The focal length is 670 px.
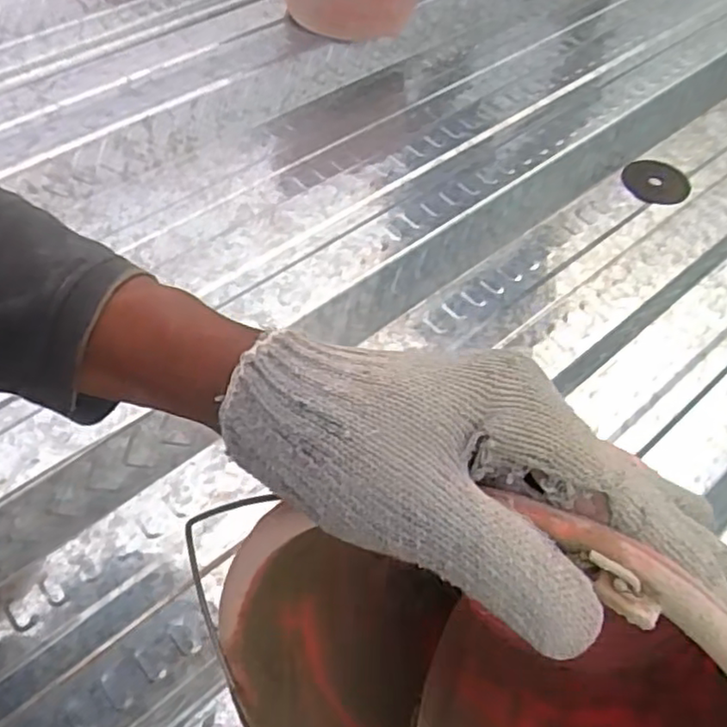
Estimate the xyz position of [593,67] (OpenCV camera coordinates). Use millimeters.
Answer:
(280, -359, 814)

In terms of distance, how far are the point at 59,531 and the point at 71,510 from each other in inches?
0.69

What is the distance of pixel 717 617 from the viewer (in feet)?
0.66

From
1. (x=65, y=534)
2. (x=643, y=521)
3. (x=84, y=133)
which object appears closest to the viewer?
(x=643, y=521)

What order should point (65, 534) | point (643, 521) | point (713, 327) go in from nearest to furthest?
1. point (643, 521)
2. point (65, 534)
3. point (713, 327)

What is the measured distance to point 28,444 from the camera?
50.3 centimetres

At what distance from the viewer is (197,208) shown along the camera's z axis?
2.338 ft

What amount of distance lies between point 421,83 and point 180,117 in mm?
311

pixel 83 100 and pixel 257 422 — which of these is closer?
pixel 257 422

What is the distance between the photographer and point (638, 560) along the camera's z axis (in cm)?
20.7

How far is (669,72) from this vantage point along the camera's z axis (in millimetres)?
819

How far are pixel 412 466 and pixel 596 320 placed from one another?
502mm

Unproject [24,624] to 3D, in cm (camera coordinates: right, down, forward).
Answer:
(-24.0, 18.5, 47.5)

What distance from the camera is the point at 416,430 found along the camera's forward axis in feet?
0.70

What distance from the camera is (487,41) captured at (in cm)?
93.2

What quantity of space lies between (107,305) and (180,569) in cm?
30.7

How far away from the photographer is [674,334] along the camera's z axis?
0.58m

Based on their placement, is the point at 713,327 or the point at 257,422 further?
the point at 713,327

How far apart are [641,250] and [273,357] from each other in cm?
58.7

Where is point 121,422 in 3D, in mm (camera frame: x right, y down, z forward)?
(-186, 45, 517)

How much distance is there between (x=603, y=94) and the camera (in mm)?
783

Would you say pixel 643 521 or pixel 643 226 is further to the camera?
pixel 643 226

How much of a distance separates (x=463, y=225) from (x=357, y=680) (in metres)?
0.43
